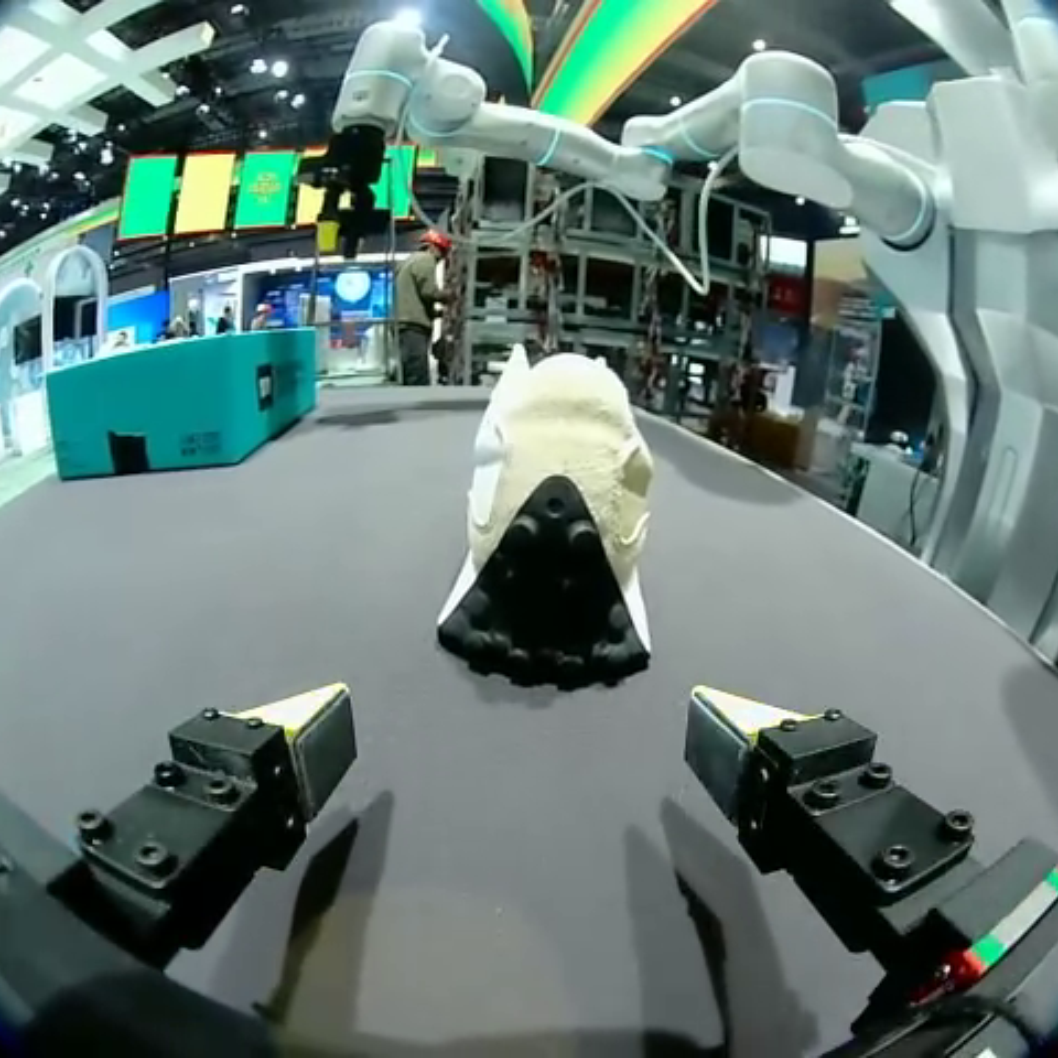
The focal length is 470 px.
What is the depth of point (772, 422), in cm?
322.4
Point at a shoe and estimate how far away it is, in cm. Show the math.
Position in the image: (545, 607)
Edge pixels: (538, 682), (586, 357)
Size in pixels = sqrt((586 - 538)**2 + (682 - 357)**2) = 329 px
True size ~ 12.5 cm
Distance = focal length * true size / size in pixels = 470 * 12.5 / 329 = 17.9 cm
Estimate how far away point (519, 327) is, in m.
2.325
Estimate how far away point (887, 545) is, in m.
0.349
